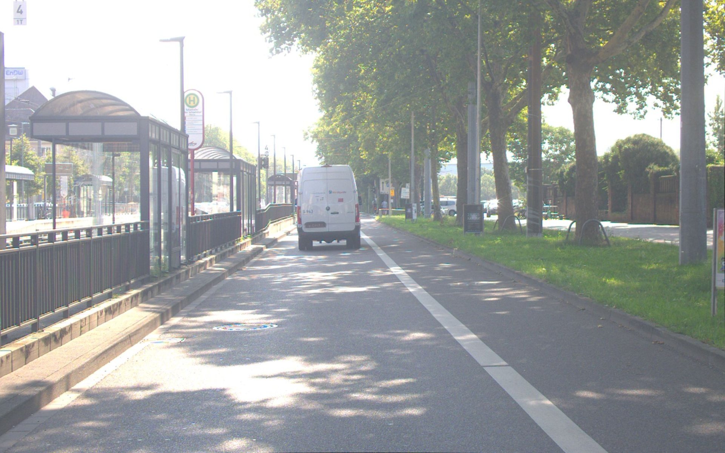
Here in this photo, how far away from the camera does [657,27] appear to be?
3756 centimetres

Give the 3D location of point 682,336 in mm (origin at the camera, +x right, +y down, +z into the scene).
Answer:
(3182, 1129, 12769)

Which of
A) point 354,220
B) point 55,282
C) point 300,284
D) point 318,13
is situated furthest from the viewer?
point 354,220

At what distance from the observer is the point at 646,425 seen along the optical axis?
28.5ft

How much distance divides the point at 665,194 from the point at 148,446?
182 ft

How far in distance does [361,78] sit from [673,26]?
1429cm

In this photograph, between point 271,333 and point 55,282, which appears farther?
point 271,333

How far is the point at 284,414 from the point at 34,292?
375cm

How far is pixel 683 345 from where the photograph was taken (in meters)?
12.6

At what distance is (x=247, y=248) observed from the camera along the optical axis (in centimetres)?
3608

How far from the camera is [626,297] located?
56.3 ft

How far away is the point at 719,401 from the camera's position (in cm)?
959

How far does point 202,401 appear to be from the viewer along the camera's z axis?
10.1 meters

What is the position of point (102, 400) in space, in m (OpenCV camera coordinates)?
(-2.04, 1.41, 10.25)

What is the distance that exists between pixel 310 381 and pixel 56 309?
10.4 ft

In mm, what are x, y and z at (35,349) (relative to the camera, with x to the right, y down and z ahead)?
(-2846, 1115, 11345)

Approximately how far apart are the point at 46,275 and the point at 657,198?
54.1 metres

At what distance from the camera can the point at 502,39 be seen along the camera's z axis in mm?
44625

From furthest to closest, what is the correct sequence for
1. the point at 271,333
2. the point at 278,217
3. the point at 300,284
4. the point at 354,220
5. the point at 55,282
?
1. the point at 278,217
2. the point at 354,220
3. the point at 300,284
4. the point at 271,333
5. the point at 55,282

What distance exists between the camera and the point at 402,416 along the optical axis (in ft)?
29.5

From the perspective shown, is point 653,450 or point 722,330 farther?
point 722,330

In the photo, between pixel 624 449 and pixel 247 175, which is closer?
pixel 624 449

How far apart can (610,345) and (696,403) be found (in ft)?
11.2
